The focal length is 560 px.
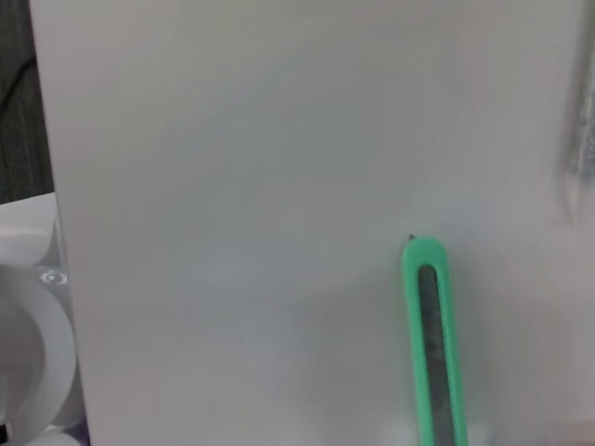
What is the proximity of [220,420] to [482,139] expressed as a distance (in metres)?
0.132

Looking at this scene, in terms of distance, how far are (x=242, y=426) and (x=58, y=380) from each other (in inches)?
18.58

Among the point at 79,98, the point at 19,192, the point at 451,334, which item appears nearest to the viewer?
the point at 451,334

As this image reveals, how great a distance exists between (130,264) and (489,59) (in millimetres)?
147

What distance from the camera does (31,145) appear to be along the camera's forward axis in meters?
1.046

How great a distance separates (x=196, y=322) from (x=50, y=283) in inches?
19.89

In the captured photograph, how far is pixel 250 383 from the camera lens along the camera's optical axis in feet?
0.636

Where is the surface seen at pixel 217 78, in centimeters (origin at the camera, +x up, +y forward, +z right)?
(5.4, 20.9, -3.2)

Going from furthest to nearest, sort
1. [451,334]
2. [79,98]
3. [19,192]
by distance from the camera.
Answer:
[19,192] → [79,98] → [451,334]

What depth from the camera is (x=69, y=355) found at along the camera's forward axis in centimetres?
59.3

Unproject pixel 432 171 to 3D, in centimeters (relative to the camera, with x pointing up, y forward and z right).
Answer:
(1.9, 19.8, 4.5)

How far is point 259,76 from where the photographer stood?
207 mm

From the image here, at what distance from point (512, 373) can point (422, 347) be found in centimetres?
3.1

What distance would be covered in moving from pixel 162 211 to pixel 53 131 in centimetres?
5.2

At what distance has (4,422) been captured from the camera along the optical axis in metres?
0.586

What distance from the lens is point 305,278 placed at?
0.646ft

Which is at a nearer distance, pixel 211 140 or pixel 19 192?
pixel 211 140

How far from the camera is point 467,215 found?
0.640 ft

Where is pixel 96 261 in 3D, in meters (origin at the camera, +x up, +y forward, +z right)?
(-0.013, 0.204, -0.075)

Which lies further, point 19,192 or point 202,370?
point 19,192

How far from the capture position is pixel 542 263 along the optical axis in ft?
0.627

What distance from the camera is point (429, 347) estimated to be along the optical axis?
18.6 centimetres

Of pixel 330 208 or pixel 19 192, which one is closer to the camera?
pixel 330 208
